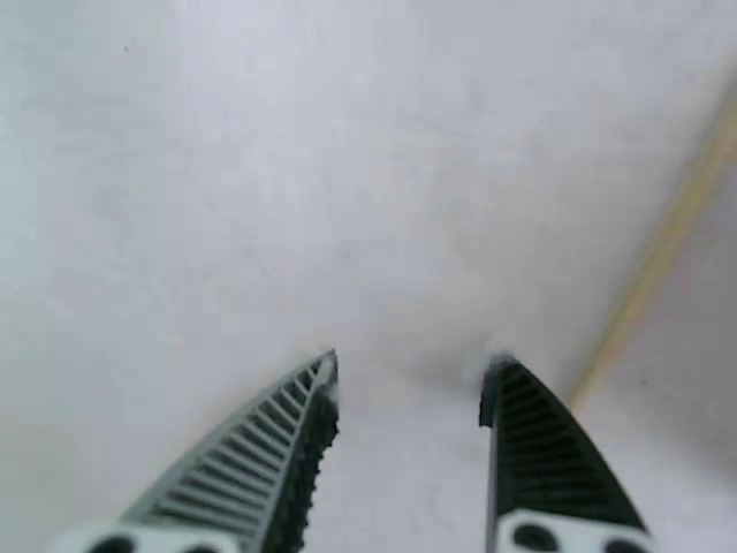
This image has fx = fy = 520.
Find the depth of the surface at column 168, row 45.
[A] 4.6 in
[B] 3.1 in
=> A
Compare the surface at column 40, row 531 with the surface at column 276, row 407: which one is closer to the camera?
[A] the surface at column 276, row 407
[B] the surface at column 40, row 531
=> A
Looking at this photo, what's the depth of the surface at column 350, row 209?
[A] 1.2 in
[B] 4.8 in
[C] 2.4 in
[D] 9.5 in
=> B
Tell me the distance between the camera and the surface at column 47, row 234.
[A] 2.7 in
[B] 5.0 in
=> B
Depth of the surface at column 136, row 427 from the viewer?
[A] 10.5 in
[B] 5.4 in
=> B
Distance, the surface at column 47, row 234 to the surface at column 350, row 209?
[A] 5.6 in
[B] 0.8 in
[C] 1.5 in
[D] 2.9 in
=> D
